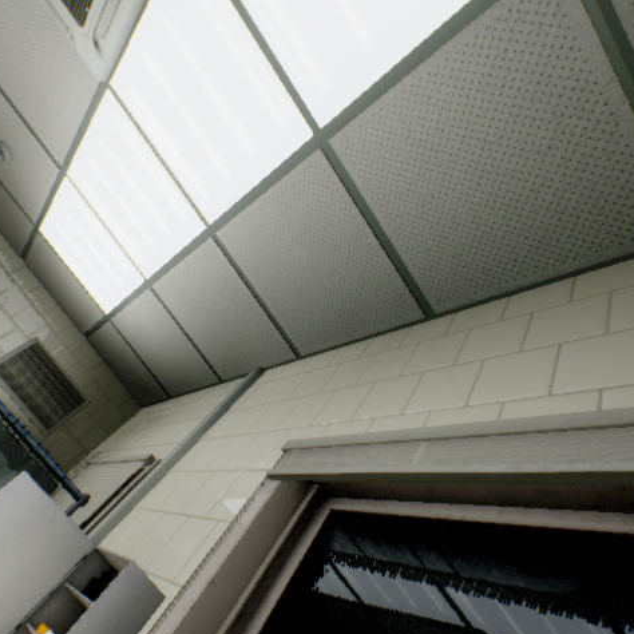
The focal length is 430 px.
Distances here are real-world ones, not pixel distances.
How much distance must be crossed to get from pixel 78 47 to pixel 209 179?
98 cm

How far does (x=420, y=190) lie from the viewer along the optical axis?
1.78 meters

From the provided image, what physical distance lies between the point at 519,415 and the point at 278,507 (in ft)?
2.88

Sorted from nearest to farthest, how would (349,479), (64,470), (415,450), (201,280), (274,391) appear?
(415,450), (349,479), (274,391), (201,280), (64,470)

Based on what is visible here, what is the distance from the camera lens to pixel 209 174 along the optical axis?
233 centimetres

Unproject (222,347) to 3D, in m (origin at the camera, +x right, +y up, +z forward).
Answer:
(-0.72, -0.22, 3.21)

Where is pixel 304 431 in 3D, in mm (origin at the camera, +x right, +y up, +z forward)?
(-59, -498, 1878)

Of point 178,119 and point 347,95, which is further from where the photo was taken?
point 178,119

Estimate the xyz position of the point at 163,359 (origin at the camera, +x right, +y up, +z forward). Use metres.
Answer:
(-1.39, -0.38, 3.83)

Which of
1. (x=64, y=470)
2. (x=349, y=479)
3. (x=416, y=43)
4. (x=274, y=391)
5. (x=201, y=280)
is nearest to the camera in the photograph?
(x=349, y=479)

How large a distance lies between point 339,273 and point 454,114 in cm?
93

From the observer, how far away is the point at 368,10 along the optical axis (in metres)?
1.52

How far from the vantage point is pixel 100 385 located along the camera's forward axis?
4524 mm

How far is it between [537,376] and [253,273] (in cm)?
172

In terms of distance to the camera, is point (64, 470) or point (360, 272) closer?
point (360, 272)

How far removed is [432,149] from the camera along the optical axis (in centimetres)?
166

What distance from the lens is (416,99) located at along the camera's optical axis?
1597 mm

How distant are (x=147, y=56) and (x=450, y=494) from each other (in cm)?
237

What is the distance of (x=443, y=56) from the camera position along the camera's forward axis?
1480 mm

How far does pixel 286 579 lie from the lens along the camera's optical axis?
1404 mm

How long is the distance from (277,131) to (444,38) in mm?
809

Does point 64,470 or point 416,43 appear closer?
point 416,43

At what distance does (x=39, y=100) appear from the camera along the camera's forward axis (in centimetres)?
276
